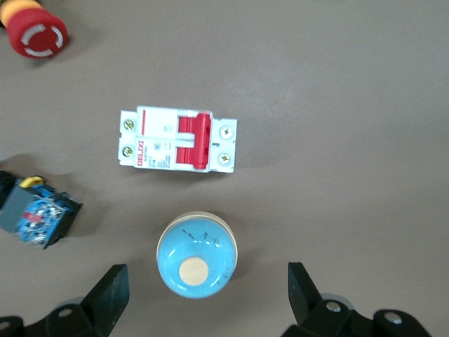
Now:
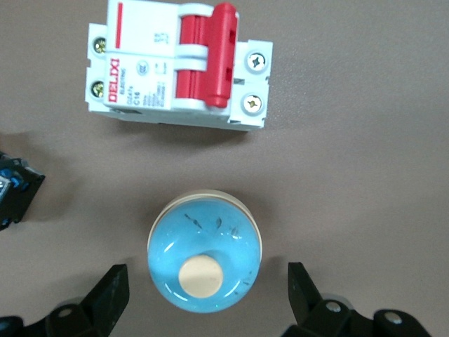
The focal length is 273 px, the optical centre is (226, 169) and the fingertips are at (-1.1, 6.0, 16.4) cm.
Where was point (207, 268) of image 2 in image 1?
[198, 265]
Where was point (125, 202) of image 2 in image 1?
[140, 221]
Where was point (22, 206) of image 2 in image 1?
[67, 226]
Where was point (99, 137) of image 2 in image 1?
[121, 176]
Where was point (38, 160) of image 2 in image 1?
[78, 192]
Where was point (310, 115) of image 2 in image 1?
[270, 157]
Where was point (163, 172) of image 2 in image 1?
[167, 199]
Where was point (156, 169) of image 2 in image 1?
[162, 197]
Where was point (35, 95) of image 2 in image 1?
[76, 148]
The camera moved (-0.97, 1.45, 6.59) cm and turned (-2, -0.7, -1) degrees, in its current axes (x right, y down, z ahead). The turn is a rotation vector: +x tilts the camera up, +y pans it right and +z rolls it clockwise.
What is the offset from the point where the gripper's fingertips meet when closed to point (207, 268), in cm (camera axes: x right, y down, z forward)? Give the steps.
Match in image 1: (198, 265)
Lens distortion: small
Without the rotation = (198, 265) rotated by (2, 0.7, 1) degrees = (200, 254)
Shift in y = 254 − 268 = -14 px
Pixels from centre = 254 − 169 = 85 px
Depth = (focal length × move down − pixels from centre × move ahead) ÷ shift = (273 × 1.45 − 85 × 6.59) ÷ (-14) = (395.85 − 560.15) ÷ (-14) = -164.3 ÷ (-14) = 11.7 cm
Right of the camera = (x − centre x) × depth ÷ focal length = (207 − 226) × 11.7 ÷ 273 = -0.8 cm
Down from the camera = (y − centre y) × depth ÷ focal length = (268 − 169) × 11.7 ÷ 273 = 4.2 cm
From the fingertips = (right, down, depth) − fingertips = (-0.8, 4.2, 11.7) − (-1.1, 6.0, 16.4) = (0.3, -1.8, -4.7) cm
Would the fingertips close on that exact spot? no
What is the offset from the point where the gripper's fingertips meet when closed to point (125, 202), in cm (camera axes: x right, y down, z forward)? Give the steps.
Match in image 1: (140, 221)
Lens distortion: small
Without the rotation = (140, 221) rotated by (2, 0.7, 1) degrees = (143, 210)
Shift in x = 143 − 125 = 18 px
Pixels from centre = 143 − 226 = -83 px
Depth = (focal length × move right − pixels from centre × move ahead) ÷ shift = (273 × (-0.97) − (-83) × 6.59) ÷ 18 = (-264.81 − (-546.97)) ÷ 18 = 282.16 ÷ 18 = 15.7 cm
Right of the camera = (x − centre x) × depth ÷ focal length = (125 − 226) × 15.7 ÷ 273 = -5.8 cm
Down from the camera = (y − centre y) × depth ÷ focal length = (202 − 169) × 15.7 ÷ 273 = 1.9 cm
From the fingertips = (right, down, depth) − fingertips = (-5.8, 1.9, 15.7) − (-1.1, 6.0, 16.4) = (-4.7, -4.1, -0.7) cm
Would the fingertips close on that exact spot? no
